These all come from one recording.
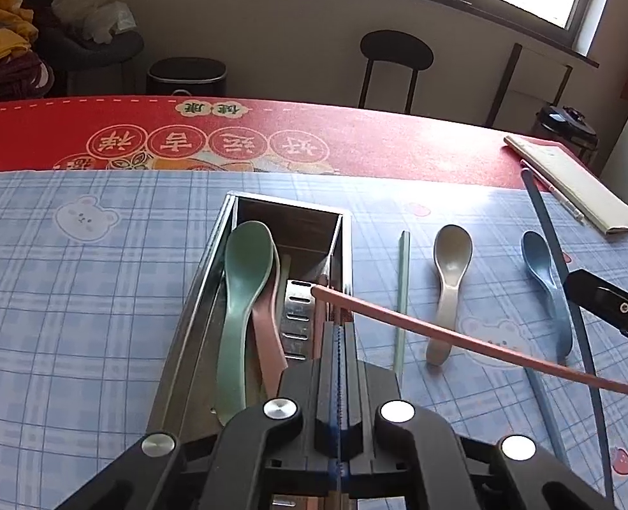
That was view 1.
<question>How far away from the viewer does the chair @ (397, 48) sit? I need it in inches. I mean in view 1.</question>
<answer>Roughly 43.9 inches from the viewpoint.</answer>
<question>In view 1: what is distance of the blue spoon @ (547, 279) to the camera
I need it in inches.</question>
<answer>It's roughly 13.0 inches from the lens.</answer>
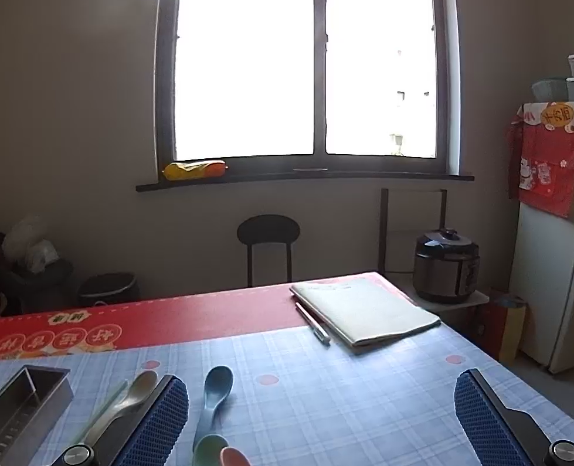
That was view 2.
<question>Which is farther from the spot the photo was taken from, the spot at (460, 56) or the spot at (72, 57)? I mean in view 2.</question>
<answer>The spot at (460, 56) is the more distant one.</answer>
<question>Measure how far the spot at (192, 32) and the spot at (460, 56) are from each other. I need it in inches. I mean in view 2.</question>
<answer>They're about 51.0 inches apart.</answer>
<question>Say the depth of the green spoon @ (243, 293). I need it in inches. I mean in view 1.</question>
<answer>Approximately 9.9 inches.</answer>
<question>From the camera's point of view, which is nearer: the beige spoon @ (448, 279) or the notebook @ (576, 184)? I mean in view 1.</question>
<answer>It's the beige spoon.</answer>
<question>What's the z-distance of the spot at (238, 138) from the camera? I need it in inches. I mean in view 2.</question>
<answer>That's 60.9 inches.</answer>
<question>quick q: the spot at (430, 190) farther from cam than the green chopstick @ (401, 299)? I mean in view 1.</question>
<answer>yes</answer>
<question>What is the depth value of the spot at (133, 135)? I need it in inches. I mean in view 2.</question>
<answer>Its depth is about 51.4 inches.</answer>
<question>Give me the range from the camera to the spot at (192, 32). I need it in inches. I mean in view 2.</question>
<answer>I'd say 55.1 inches.</answer>
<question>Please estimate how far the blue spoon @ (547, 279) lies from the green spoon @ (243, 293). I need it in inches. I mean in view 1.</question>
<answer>Approximately 11.0 inches.</answer>
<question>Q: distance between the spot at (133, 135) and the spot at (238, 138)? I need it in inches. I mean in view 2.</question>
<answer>It comes to 17.9 inches.</answer>
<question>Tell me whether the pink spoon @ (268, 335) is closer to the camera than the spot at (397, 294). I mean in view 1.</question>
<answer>yes</answer>
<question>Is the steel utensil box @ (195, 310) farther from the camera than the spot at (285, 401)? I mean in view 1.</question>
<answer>yes</answer>
